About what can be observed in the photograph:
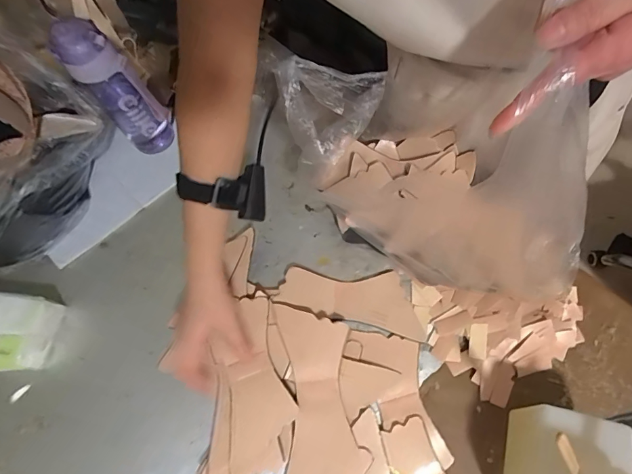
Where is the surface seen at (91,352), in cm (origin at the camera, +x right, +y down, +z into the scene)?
(-32.2, 16.8, 63.1)

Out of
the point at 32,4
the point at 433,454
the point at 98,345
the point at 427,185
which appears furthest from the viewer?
the point at 32,4

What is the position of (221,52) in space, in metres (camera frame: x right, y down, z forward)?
(-0.087, -0.176, 0.396)

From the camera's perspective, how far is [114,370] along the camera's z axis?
2.055ft

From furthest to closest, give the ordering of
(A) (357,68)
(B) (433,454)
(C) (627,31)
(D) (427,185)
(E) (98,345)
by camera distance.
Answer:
(A) (357,68), (E) (98,345), (D) (427,185), (B) (433,454), (C) (627,31)

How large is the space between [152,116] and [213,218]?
11.36 inches

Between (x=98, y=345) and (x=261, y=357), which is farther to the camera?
(x=98, y=345)

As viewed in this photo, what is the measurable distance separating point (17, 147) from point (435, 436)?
733mm

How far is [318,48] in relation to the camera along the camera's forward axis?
1.338m

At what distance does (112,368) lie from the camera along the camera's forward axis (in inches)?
24.69

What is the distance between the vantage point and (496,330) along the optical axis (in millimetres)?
530

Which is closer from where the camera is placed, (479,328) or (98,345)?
(479,328)

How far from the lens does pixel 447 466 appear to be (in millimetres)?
495

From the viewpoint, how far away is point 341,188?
0.570 m

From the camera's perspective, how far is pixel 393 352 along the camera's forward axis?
0.555 meters

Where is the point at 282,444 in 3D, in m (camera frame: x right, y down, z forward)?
(-0.039, 0.258, 0.510)

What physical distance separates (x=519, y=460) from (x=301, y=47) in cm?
126.5

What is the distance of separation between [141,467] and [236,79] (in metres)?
0.491

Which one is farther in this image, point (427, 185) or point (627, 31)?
point (427, 185)

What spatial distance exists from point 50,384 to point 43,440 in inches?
2.78

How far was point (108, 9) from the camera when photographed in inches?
28.74

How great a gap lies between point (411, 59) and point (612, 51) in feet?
0.958

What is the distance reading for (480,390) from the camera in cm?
52.3
